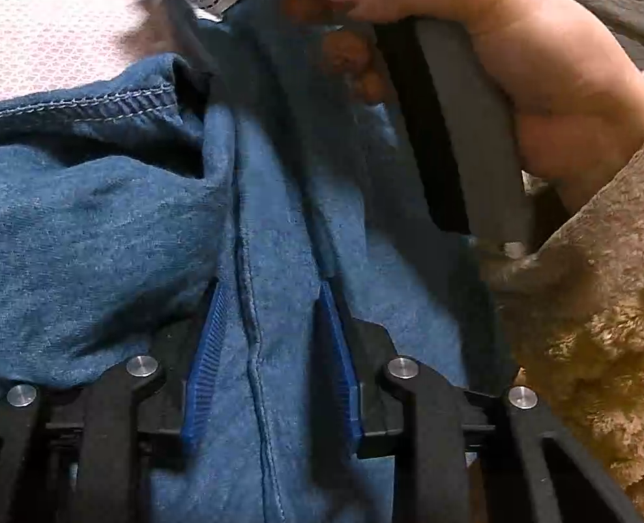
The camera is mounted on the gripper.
The distance between the camera and point column 224, row 407 comes out to 0.104 m.
Point column 171, row 335 sits 0.093 m from the camera.
The camera's distance to point column 85, row 32 is greater than its distance to point column 141, row 443 by 0.062 m.
The camera depth at point column 0, row 136 is 0.075 m.
Point column 141, row 443 and point column 109, row 281 sit about 0.037 m from each other.
A string stretched from point column 438, row 154 to point column 171, row 335 would measure 0.101 m.
